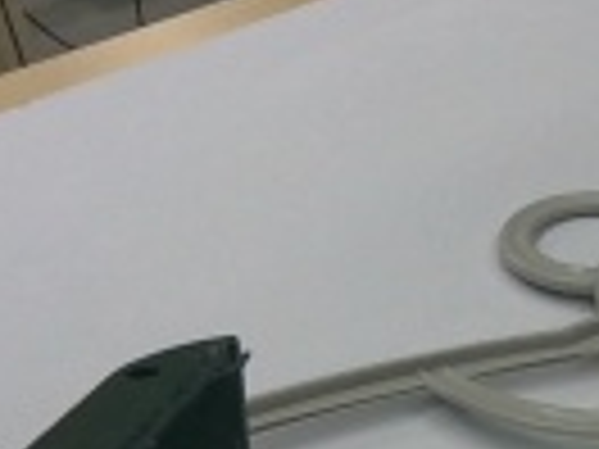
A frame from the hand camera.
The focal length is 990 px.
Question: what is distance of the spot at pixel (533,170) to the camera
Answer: Approximately 37.8 cm.

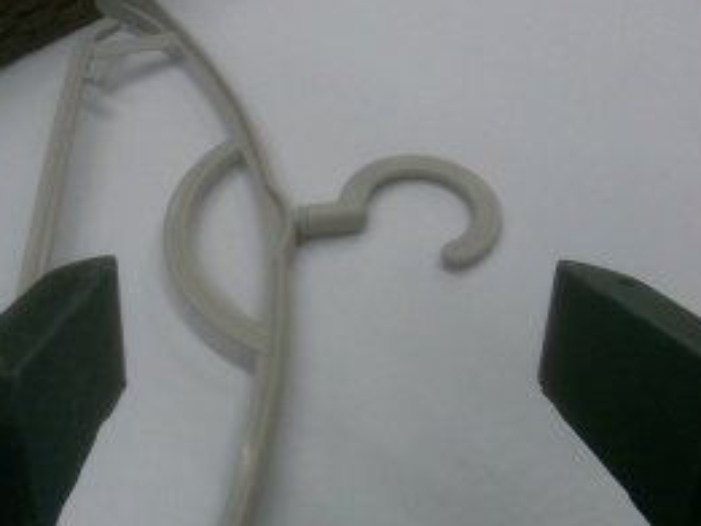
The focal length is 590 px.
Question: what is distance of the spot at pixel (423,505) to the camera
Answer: Approximately 17.3 cm.

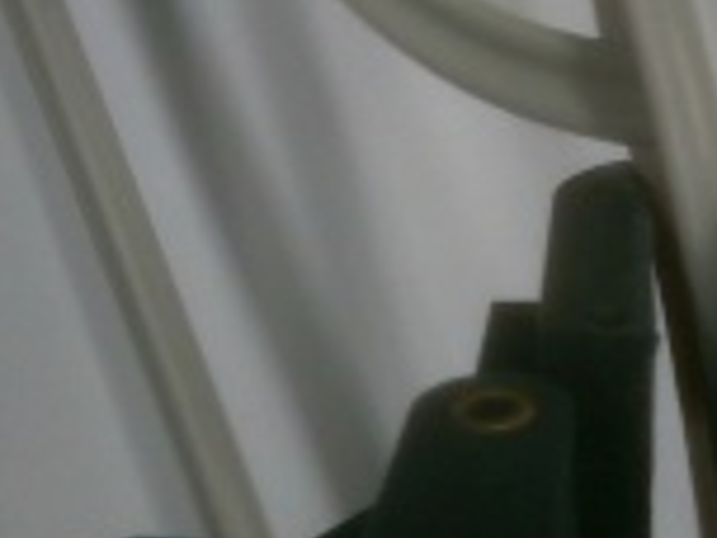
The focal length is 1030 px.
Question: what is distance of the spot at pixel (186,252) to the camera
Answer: Approximately 19.3 cm.

